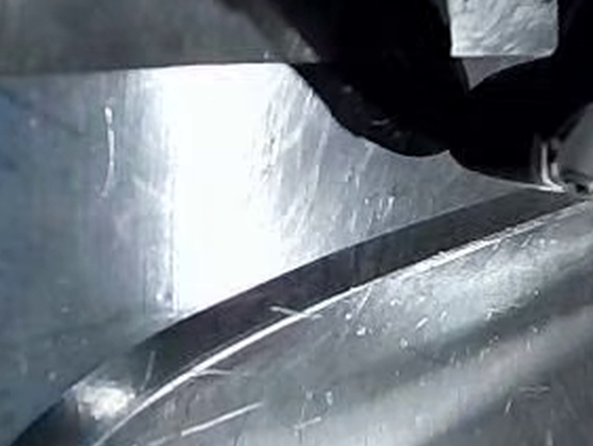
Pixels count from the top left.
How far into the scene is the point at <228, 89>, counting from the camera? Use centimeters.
I'd estimate 9.5 centimeters.
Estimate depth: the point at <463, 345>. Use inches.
Roughly 5.2 inches from the viewpoint.
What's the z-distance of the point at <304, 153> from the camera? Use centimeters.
10.4 centimeters, roughly.
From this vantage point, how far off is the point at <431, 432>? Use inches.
I'd estimate 5.1 inches.
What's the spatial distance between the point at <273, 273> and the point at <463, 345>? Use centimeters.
~5.2 centimeters
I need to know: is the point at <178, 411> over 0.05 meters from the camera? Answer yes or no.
Yes.
